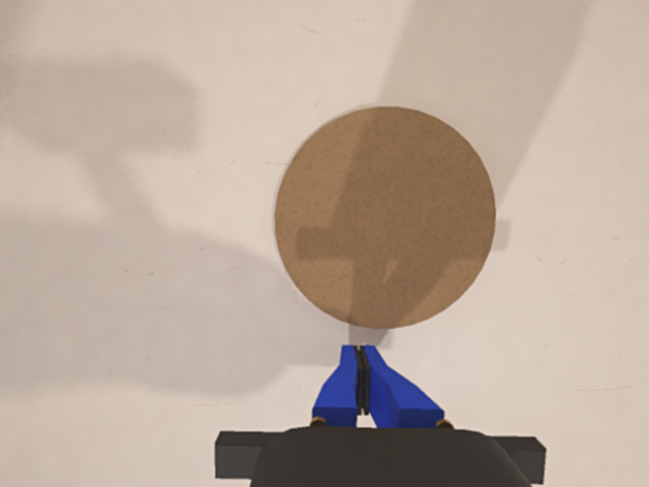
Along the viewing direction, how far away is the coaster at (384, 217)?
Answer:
Approx. 6.0 in.
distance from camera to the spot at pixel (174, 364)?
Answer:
Approx. 6.4 in.
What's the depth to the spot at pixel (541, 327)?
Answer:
Approx. 6.5 in.
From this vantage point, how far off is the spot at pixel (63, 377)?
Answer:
Approx. 6.3 in.
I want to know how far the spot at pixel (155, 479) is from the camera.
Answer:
Approx. 6.7 in.
